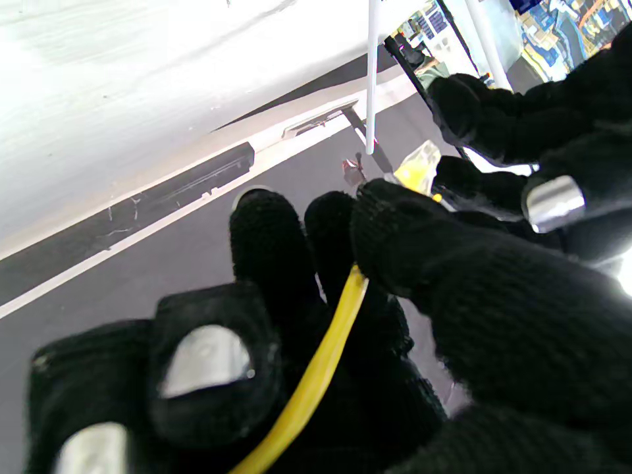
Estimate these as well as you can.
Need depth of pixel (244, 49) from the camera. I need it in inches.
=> 14 inches
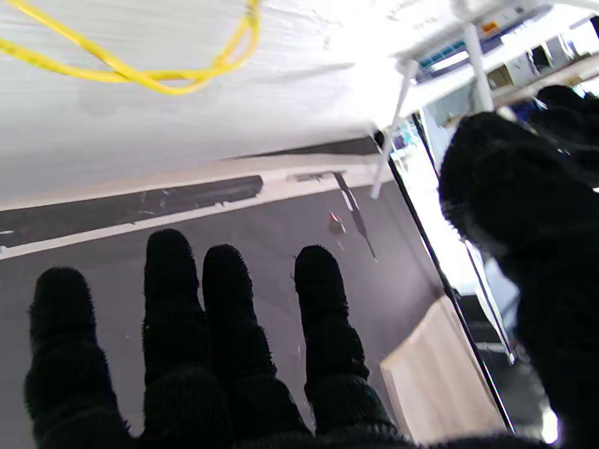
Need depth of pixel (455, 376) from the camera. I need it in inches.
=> 41 inches
